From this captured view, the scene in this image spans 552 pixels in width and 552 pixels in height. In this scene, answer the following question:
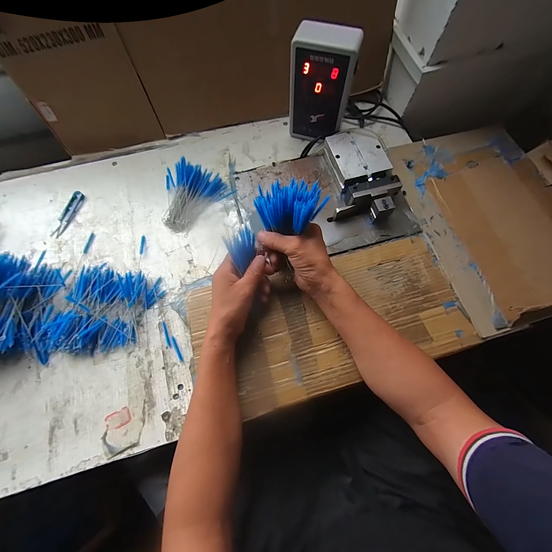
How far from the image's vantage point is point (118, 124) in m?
0.552

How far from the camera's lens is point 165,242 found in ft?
1.594

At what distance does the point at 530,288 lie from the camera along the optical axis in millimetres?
436

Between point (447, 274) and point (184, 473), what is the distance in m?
0.496

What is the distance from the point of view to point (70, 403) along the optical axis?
1.272 feet

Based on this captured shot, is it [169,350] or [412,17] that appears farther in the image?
[412,17]

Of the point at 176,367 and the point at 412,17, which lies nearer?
the point at 176,367

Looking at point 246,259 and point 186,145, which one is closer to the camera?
point 246,259

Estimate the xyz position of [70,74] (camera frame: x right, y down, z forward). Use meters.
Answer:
(-0.393, -0.385, 0.480)

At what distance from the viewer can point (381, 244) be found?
0.463 meters

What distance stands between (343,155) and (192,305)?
39.7 cm

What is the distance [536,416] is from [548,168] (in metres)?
0.670

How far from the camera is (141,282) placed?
0.441m

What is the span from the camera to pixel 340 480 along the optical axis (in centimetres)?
41.5

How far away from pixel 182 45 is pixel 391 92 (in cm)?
46.6

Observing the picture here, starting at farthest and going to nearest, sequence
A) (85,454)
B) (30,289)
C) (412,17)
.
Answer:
(412,17), (30,289), (85,454)

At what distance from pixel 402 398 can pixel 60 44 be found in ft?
2.649

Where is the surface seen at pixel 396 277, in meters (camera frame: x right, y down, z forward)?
(0.214, 0.002, 0.446)

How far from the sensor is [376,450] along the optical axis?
0.444 m

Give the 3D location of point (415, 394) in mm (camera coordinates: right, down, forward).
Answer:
(183, 155, 329)

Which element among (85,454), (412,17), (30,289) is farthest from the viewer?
(412,17)

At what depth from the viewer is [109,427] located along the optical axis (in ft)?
1.233

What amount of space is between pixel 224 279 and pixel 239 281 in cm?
2.1
